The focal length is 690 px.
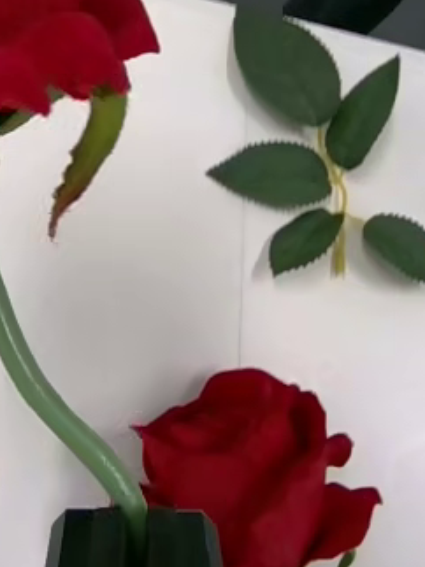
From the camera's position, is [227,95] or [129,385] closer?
[129,385]

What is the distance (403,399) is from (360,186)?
0.329 ft

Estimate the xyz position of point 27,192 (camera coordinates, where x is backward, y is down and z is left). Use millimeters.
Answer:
(-280, -38, 77)

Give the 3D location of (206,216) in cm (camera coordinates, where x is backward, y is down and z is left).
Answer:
(-30.9, -3.0, 0.3)

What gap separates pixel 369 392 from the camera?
1.063 feet

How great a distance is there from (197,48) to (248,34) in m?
0.027

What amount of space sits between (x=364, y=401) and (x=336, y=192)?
3.78 inches

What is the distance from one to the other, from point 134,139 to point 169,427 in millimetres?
129

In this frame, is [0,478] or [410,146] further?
[410,146]

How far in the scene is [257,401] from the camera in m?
0.252

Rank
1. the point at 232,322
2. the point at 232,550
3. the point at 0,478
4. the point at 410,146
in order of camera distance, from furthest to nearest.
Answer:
the point at 410,146
the point at 232,322
the point at 0,478
the point at 232,550

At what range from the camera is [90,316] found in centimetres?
28.2

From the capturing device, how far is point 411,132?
361 millimetres

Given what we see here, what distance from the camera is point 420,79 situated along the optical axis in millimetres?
370

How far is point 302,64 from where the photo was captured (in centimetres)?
32.6

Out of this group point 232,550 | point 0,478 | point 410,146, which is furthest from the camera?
point 410,146

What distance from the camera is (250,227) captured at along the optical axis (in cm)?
31.6

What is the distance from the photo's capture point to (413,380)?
13.13 inches

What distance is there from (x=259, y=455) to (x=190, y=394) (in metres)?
0.064

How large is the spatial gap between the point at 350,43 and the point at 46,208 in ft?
0.612

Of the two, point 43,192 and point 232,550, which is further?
point 43,192

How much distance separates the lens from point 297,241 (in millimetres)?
311

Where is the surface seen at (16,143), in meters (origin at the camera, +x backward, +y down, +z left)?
(-0.282, -0.060, 0.083)
